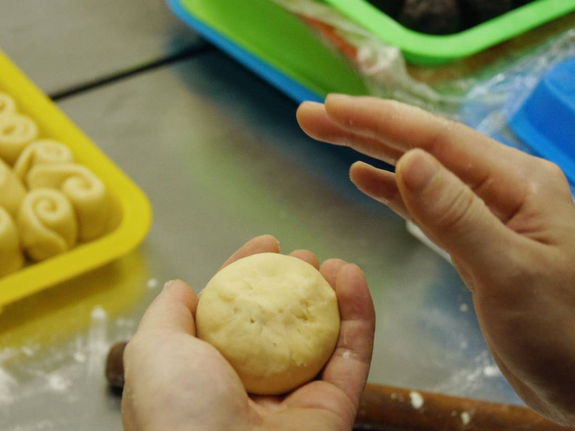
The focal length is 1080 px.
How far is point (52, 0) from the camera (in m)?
0.80
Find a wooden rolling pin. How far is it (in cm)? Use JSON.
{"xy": [422, 414], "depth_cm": 51.5}
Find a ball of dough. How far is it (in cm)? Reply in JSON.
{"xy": [270, 320], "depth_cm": 45.8}
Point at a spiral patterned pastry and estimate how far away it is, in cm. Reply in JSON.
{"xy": [77, 194], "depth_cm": 60.2}
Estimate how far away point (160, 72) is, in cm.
72.8
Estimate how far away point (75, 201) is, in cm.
60.4
